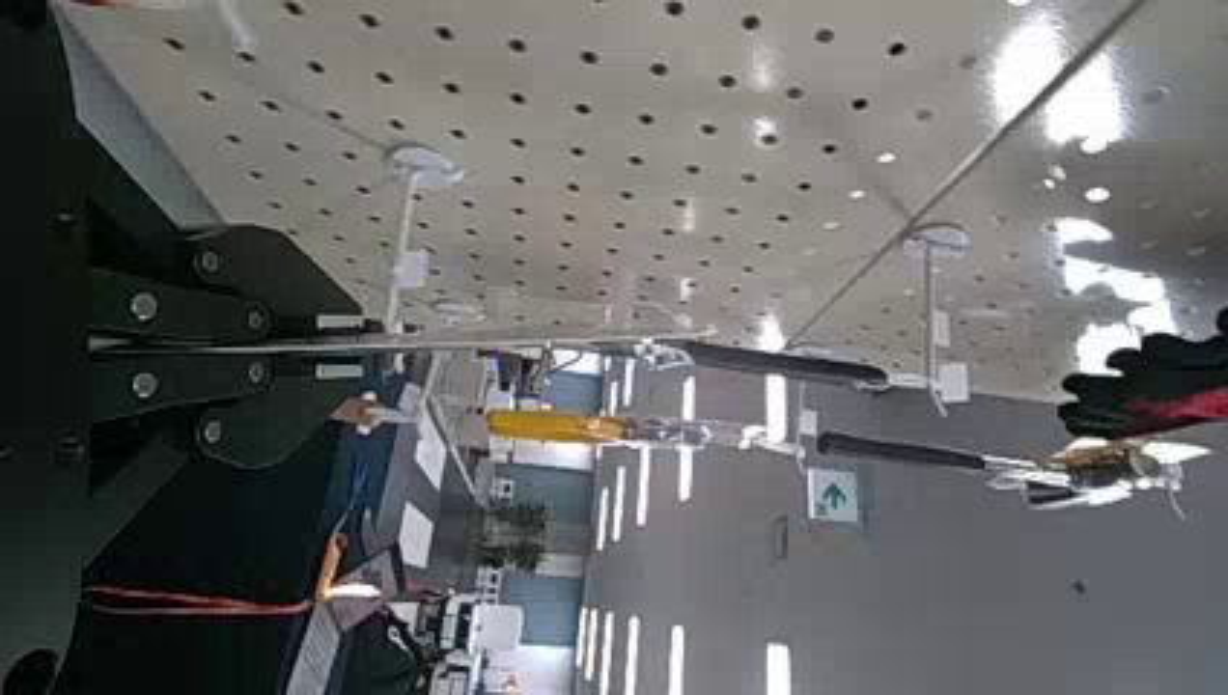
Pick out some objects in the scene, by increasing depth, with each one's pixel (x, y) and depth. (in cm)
1. white perforated pegboard: [728, 166], 30.8 cm
2. black red glove: [1171, 383], 31.9 cm
3. white metal hook: [418, 166], 32.3 cm
4. white metal hook: [931, 241], 35.2 cm
5. orange cord: [172, 603], 132.6 cm

